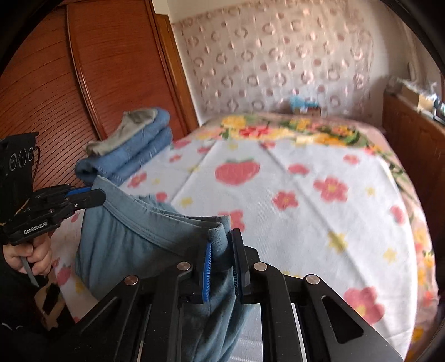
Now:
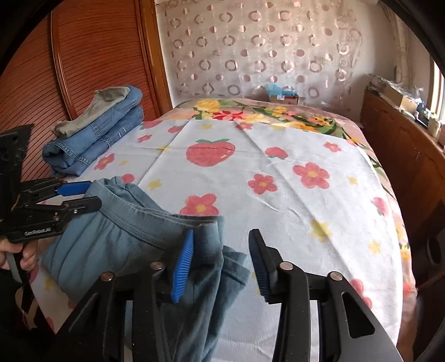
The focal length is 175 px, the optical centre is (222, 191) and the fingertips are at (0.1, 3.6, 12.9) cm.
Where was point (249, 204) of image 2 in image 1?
[272, 219]
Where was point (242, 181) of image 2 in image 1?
[266, 198]
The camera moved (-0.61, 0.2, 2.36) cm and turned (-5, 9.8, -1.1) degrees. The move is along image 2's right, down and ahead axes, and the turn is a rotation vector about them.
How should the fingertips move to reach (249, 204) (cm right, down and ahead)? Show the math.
Match in image 1: (272, 219)
Lens distortion: small
Without the rotation = (272, 219) rotated by (5, -9.8, 1.1) degrees = (240, 203)
Parallax in x = 240 - 249 = -9 px, too small to triangulate
Depth by eye ~ 21.5 cm
Right of the camera = (x - centre x) * depth / focal length = (249 - 222) * 21.5 / 175 = 3.3 cm
Down from the camera = (y - centre y) * depth / focal length = (204 - 191) * 21.5 / 175 = 1.6 cm
Offset = (right, down, depth) - fingertips = (3.3, 1.6, 21.5) - (0.1, 3.6, 12.9) = (3.2, -2.0, 8.6) cm
Between the fingers? no
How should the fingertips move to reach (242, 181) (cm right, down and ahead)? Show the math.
Match in image 1: (266, 198)
Lens distortion: small
Without the rotation = (266, 198) rotated by (5, -9.8, 1.1) degrees = (235, 183)
Parallax in x = 235 - 242 = -7 px, too small to triangulate
Depth by eye ~ 24.4 cm
Right of the camera = (x - centre x) * depth / focal length = (242 - 222) * 24.4 / 175 = 2.8 cm
Down from the camera = (y - centre y) * depth / focal length = (181 - 191) * 24.4 / 175 = -1.4 cm
Offset = (right, down, depth) - fingertips = (2.8, -1.4, 24.4) - (0.1, 3.6, 12.9) = (2.7, -5.0, 11.5) cm
Between the fingers? no
